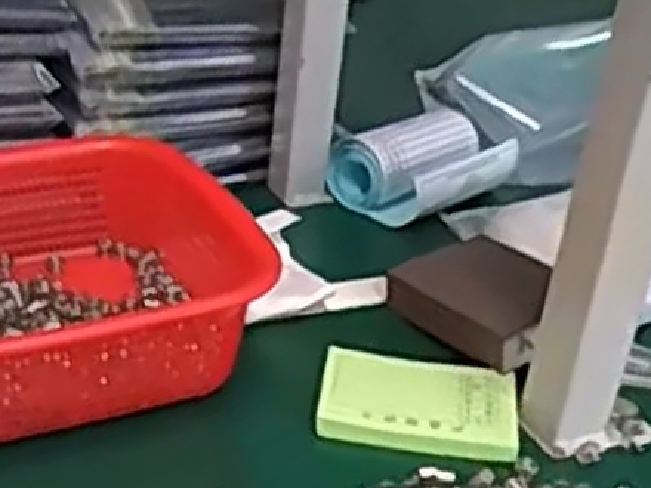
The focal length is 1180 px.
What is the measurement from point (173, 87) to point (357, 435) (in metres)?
0.313

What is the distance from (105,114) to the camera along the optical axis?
0.792 m

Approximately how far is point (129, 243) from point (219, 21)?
16.8cm

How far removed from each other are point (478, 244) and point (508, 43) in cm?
34.4

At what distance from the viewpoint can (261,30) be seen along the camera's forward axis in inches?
32.53

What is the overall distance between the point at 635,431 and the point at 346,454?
146 mm

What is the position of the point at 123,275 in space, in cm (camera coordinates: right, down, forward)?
(-12.3, 1.8, 72.3)

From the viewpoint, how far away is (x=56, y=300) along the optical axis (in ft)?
2.142

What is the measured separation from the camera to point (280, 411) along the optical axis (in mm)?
622

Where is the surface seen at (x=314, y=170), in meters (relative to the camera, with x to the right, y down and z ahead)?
(-0.011, -0.050, 0.860)

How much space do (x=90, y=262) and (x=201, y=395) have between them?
0.492ft

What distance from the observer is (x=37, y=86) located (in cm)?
78.0

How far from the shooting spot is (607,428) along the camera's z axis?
0.628m

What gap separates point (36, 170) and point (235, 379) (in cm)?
18.2

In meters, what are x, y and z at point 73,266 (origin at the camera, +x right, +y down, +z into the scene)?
(-0.154, 0.013, 0.720)

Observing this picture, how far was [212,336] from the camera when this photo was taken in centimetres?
59.9

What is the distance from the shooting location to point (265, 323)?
693 millimetres

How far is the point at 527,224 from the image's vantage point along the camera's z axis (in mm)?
763
